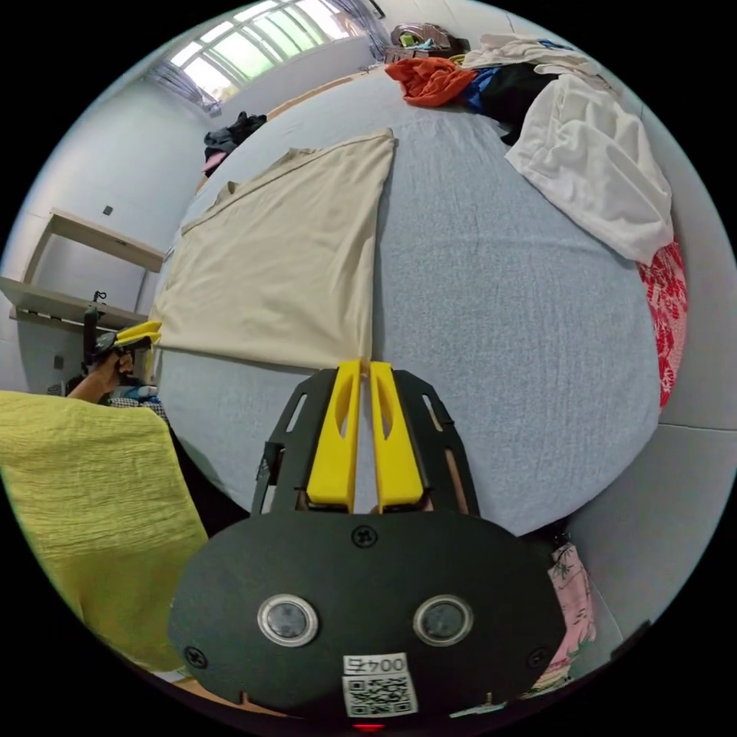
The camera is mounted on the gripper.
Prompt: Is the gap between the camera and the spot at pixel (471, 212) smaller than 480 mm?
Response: Yes

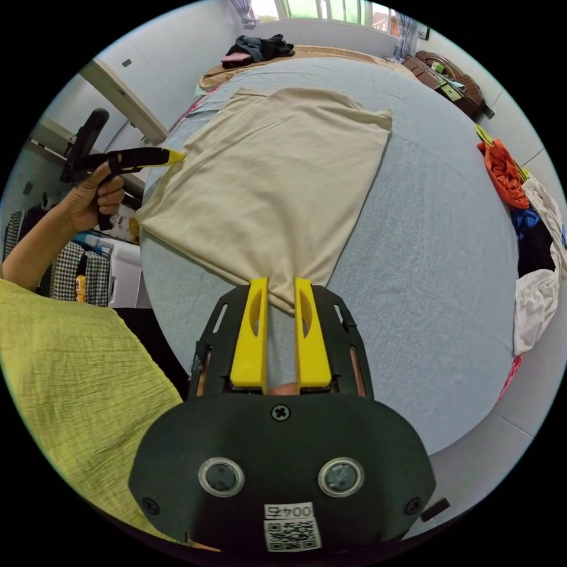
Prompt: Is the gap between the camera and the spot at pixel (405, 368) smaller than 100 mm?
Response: No

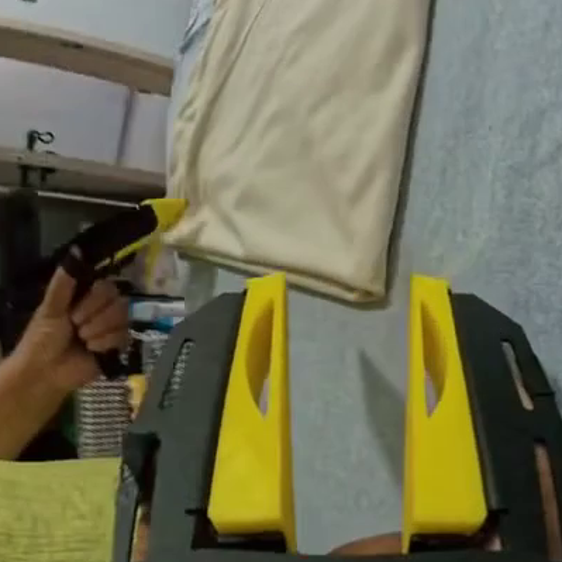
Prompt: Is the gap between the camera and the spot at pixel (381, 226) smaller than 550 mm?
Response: Yes

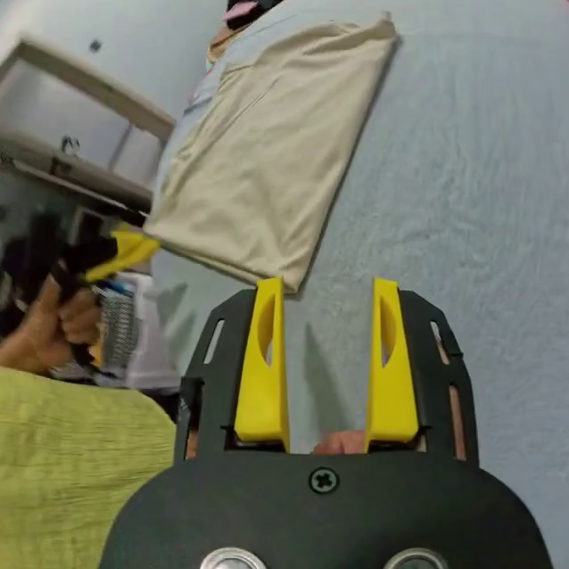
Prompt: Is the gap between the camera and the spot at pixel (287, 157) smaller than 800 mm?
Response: Yes

